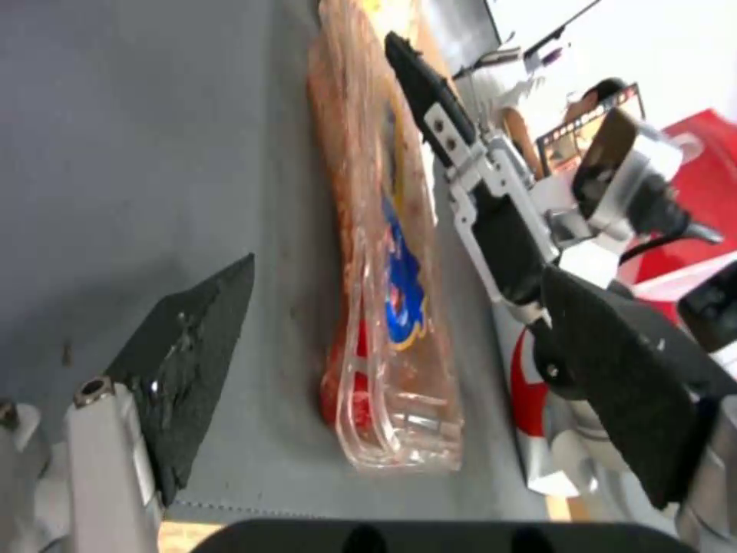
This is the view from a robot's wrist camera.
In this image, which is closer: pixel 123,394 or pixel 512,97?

Pixel 123,394.

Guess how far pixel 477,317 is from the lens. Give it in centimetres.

39.7cm.

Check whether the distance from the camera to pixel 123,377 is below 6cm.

No.

